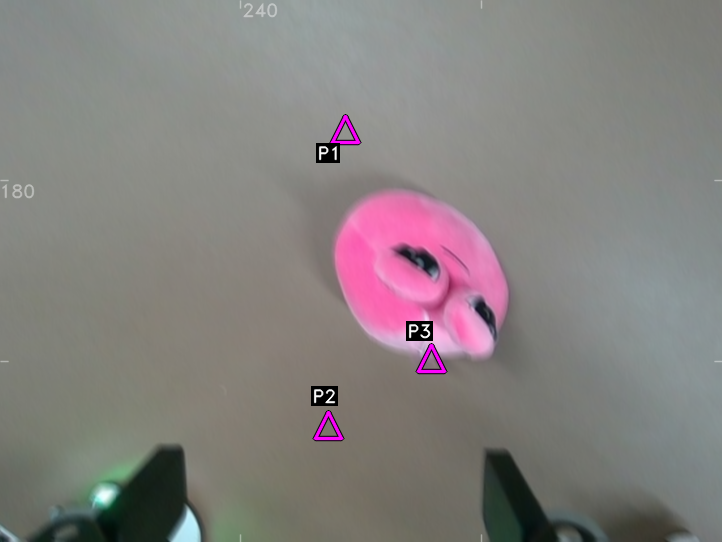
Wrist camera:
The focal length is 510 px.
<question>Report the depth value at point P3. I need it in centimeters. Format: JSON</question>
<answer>{"estimate_cm": 60.8}</answer>
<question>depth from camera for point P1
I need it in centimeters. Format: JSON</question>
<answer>{"estimate_cm": 57.2}</answer>
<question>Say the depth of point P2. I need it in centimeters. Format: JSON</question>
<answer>{"estimate_cm": 64.0}</answer>
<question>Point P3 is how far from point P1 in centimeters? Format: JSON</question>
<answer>{"estimate_cm": 28.5}</answer>
